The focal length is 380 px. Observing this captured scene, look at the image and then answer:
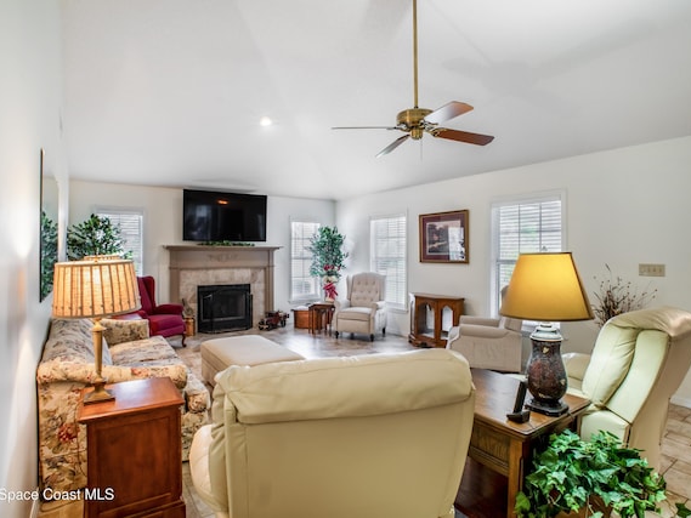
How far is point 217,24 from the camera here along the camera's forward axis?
3485mm

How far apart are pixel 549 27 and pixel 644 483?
121 inches

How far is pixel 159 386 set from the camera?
6.62ft

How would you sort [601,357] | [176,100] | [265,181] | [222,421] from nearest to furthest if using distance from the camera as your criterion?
[222,421] < [601,357] < [176,100] < [265,181]

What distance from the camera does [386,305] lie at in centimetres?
672

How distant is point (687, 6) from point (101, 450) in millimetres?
4404

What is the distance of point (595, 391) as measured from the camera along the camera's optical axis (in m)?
2.01

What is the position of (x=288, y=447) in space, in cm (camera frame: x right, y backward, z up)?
(-17, -111, -55)

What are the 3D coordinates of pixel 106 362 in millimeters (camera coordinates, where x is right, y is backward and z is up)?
(-1782, -2798, -768)

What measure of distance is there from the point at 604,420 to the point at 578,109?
305cm

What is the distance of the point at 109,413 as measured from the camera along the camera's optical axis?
65.9 inches

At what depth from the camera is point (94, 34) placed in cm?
342

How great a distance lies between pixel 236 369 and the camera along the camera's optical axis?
110 centimetres

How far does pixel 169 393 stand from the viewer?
1.92m

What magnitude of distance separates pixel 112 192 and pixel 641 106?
6.74 m

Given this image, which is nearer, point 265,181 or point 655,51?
point 655,51

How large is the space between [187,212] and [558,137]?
17.8 feet

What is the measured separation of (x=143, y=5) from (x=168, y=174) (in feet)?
10.0

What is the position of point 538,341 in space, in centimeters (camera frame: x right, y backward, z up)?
(90, -181, -39)

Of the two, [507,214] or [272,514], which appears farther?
[507,214]

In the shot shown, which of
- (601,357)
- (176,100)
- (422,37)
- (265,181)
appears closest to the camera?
(601,357)

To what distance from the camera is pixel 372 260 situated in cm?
710

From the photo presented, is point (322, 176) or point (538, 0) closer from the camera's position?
point (538, 0)
